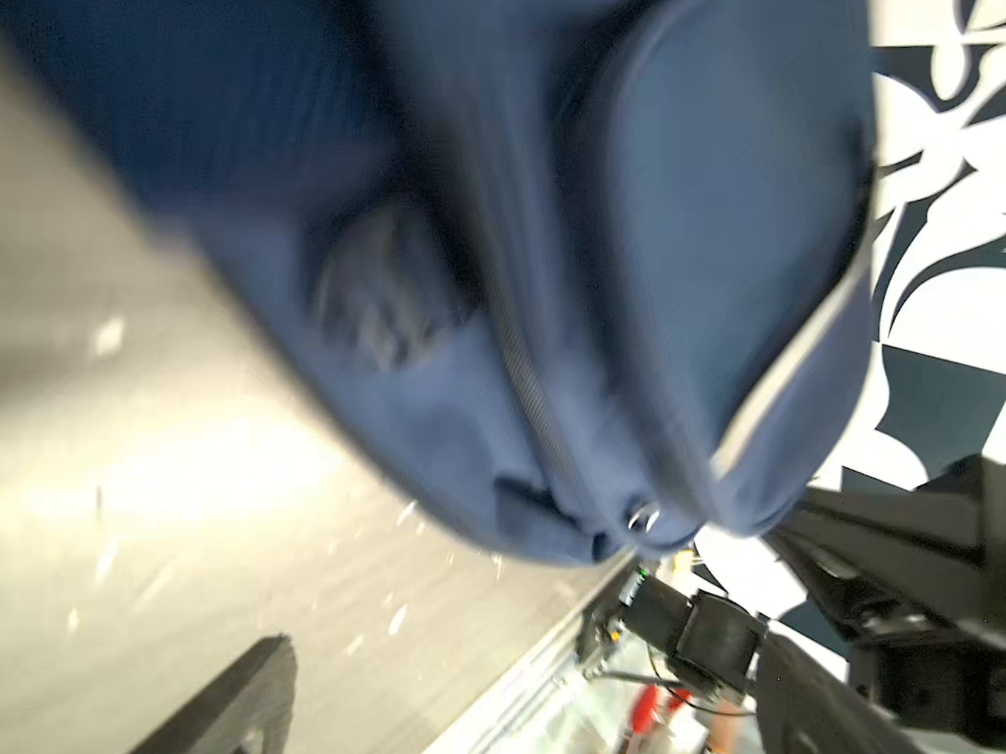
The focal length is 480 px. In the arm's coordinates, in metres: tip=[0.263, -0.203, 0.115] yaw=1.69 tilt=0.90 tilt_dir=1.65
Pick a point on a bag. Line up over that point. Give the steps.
Bag: at (626, 359)
Going straight down, the gripper lands at: (245, 461)
Offset right in the picture ≈ 0.062 m
Offset up in the picture ≈ 0.038 m
Picture right, in the arm's axes = (cos(yaw), sin(yaw)) = (cos(1.69), sin(1.69)) = (-0.119, 0.993)
Picture up, in the arm's axes = (-sin(yaw), cos(yaw)) = (-0.993, -0.119)
Move = offset right × picture right + offset up × picture up = 0.062 × (-0.119, 0.993) + 0.038 × (-0.993, -0.119) = (-0.045, 0.057) m
Target = tip + move = (0.263, -0.203) + (-0.045, 0.057) = (0.218, -0.146) m
Length of the move = √((-0.045)² + 0.057²) = 0.073 m
Lined up already (within 0.02 m)? 0.073 ≥ 0.02, so no
